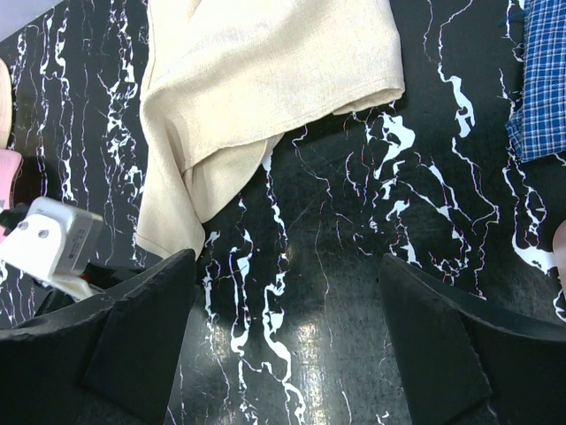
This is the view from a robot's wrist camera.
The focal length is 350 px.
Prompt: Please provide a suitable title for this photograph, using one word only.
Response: Cloths

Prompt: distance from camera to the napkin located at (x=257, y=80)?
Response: 34.0 centimetres

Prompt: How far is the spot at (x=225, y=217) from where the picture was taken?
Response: 36.1 centimetres

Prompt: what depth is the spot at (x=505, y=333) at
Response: 6.4 centimetres

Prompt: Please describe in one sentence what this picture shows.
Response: A black gripper is positioned above a dark, marble-patterned surface with white veins, on which a cream-coloured cloth and a blue patterned cloth are lying.

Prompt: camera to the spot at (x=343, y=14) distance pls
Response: 31.4 centimetres

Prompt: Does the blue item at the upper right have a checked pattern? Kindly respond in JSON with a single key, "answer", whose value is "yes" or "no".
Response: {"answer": "yes"}

